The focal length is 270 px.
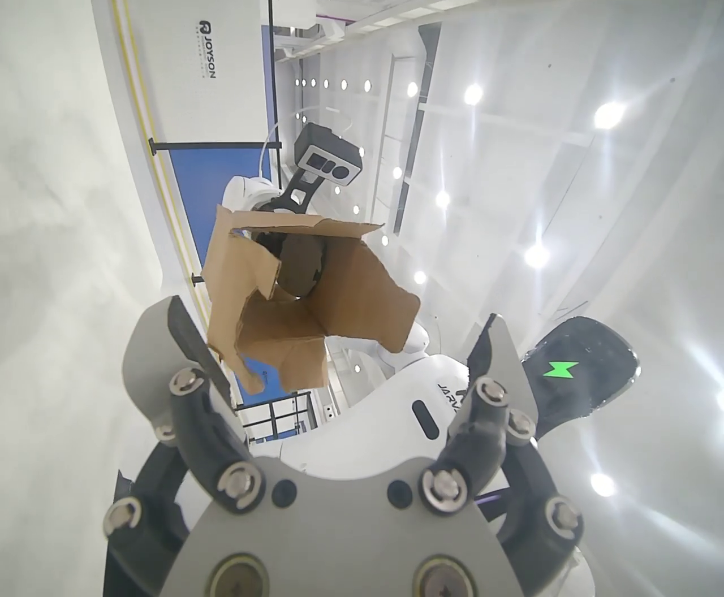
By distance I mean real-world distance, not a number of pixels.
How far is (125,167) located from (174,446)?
60.0 centimetres

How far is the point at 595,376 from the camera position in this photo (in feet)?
1.54

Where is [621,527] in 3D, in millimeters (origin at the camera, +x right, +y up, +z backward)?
(3525, -2859, -3000)

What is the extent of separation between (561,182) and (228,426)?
4598 millimetres

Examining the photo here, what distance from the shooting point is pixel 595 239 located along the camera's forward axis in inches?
125.95

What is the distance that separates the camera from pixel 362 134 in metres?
5.99

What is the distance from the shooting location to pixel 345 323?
19.2 cm

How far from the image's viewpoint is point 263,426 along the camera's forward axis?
9.601ft

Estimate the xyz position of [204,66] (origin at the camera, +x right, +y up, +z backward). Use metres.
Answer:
(-1.182, 1.980, -2.126)

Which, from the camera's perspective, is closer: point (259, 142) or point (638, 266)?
point (259, 142)

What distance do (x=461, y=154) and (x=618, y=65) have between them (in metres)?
2.05

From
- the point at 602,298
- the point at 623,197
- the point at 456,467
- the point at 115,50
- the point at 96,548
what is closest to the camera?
the point at 456,467

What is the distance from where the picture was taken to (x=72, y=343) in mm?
278

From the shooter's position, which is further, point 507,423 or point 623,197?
point 623,197

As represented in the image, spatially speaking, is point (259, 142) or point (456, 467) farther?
point (259, 142)

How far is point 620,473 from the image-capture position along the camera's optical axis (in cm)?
302.3

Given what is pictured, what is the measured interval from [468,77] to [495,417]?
536.5 cm

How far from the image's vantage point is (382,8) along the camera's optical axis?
4.27 m

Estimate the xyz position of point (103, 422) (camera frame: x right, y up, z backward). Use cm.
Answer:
(-30.0, -14.7, -31.6)

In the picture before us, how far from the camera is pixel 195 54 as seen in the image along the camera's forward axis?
2.06 metres

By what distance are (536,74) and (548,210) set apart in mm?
1699

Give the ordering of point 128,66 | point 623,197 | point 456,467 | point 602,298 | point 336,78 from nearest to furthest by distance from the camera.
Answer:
point 456,467 → point 128,66 → point 623,197 → point 602,298 → point 336,78

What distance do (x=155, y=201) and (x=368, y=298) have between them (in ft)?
10.16
